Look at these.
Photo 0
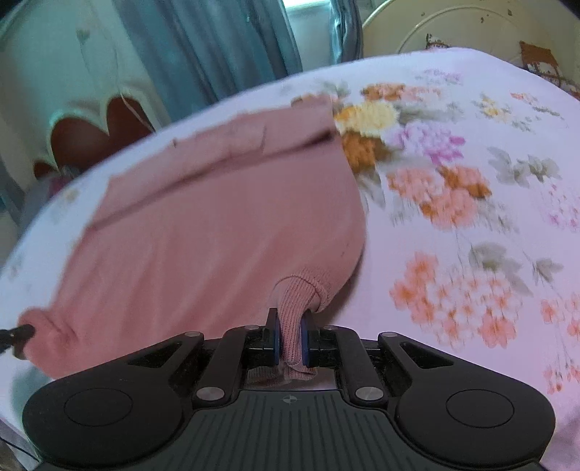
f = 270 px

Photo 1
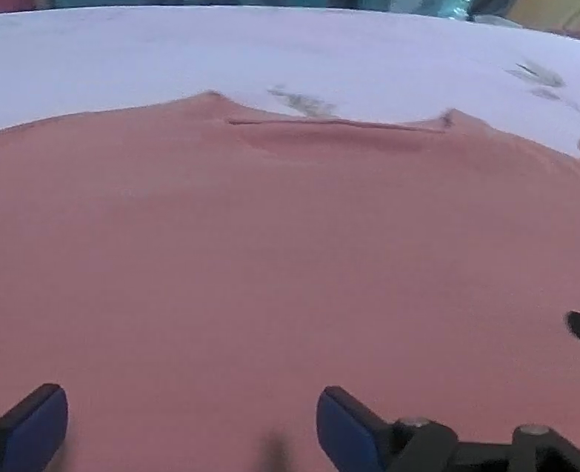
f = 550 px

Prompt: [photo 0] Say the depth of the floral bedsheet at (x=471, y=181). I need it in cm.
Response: 24.8 centimetres or so.

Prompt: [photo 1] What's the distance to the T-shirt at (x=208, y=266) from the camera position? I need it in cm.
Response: Around 22.7 centimetres.

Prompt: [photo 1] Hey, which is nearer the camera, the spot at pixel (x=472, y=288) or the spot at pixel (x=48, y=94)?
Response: Pretty sure it's the spot at pixel (x=472, y=288).

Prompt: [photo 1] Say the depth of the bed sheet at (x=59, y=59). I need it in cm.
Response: It's roughly 36.7 centimetres from the lens.

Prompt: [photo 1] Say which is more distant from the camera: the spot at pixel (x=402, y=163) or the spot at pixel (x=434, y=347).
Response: Farther: the spot at pixel (x=402, y=163)

